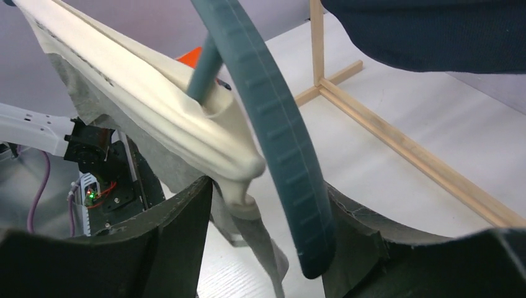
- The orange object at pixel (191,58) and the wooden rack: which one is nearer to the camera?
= wooden rack
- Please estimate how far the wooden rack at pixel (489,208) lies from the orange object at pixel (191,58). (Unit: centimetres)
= 67.3
